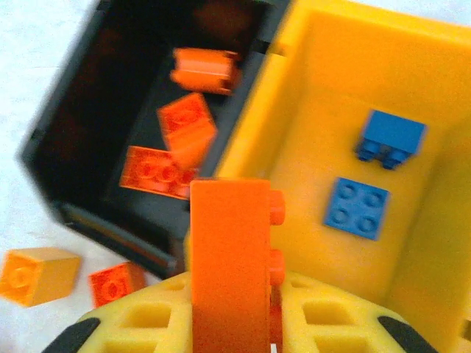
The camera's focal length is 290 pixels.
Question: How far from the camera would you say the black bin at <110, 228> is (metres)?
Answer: approx. 0.188 metres

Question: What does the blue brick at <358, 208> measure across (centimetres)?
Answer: approx. 3.3 centimetres

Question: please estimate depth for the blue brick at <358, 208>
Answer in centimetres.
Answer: approx. 17.5 centimetres

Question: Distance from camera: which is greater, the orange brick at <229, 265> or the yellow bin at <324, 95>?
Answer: the yellow bin

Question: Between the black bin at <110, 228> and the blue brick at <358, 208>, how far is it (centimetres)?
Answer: approx. 15.7 centimetres

